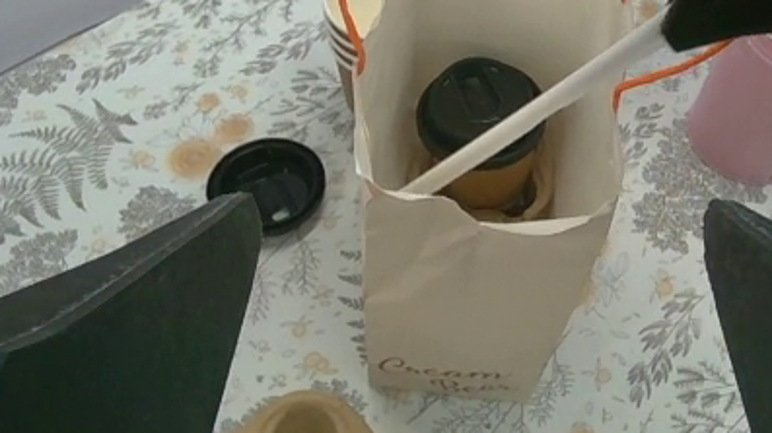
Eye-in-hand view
In the left-right direction, the black lid near (473,96) is displaced from the claw by 9 mm to the left.
The forward distance from the fingertips along the approach axis to the black lid near (473,96) is 263 mm.
